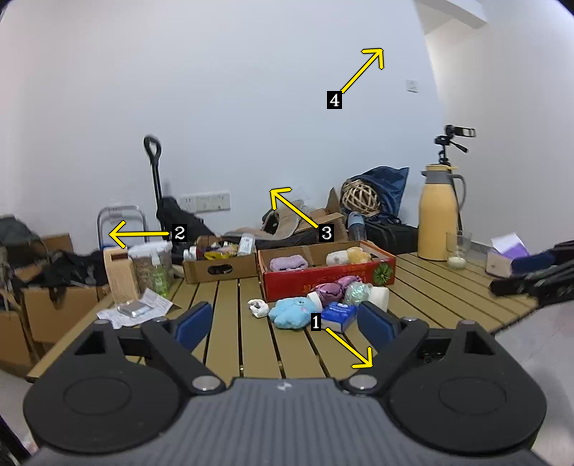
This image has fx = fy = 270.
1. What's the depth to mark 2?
120 cm
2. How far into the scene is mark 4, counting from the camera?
127 cm
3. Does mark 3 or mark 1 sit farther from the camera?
mark 3
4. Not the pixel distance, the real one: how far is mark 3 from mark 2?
89 cm
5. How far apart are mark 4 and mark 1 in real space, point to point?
179 cm
